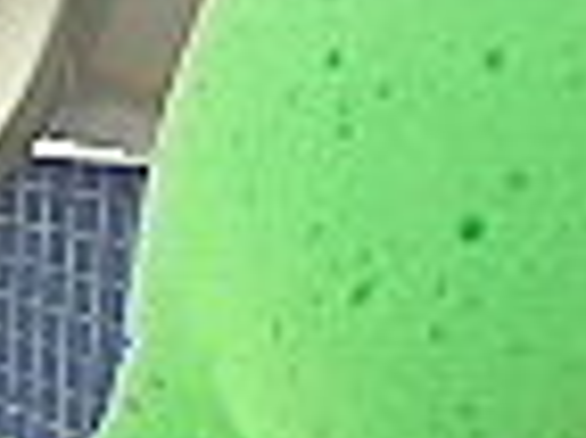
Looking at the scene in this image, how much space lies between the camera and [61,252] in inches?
36.24

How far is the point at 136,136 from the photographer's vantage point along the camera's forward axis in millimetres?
676

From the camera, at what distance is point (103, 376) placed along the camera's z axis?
0.883 meters

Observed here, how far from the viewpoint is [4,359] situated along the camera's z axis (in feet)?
3.262

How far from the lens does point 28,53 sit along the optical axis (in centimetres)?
37.8

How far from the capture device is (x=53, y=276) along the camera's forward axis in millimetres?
930
